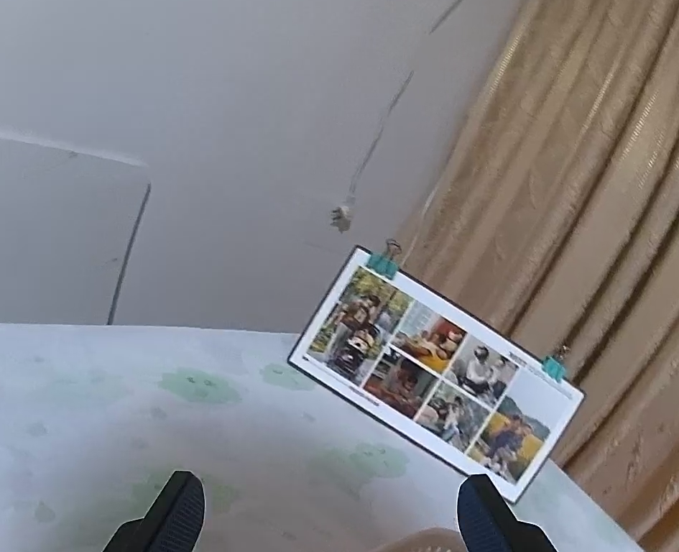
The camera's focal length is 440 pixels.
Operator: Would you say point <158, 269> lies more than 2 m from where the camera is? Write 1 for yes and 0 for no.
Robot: 0
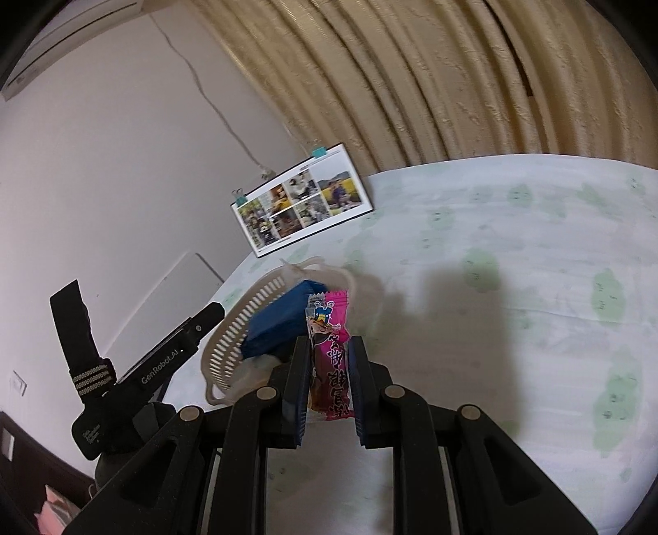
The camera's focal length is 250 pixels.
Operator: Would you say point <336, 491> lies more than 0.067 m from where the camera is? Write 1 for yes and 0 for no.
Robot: 1
